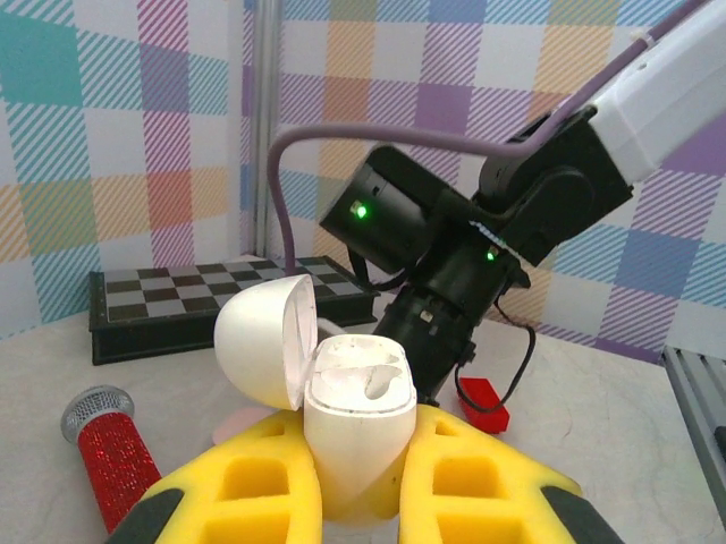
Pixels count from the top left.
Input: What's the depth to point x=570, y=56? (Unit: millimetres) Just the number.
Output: 623
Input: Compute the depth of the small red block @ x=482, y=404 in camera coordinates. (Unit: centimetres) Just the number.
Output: 43.2
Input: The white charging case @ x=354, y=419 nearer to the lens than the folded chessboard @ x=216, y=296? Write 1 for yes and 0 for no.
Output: 1
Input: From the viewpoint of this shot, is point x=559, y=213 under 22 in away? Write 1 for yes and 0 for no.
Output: 1
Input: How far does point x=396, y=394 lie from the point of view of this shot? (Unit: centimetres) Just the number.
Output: 7.5
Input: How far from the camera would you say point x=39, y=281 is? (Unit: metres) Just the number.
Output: 0.545
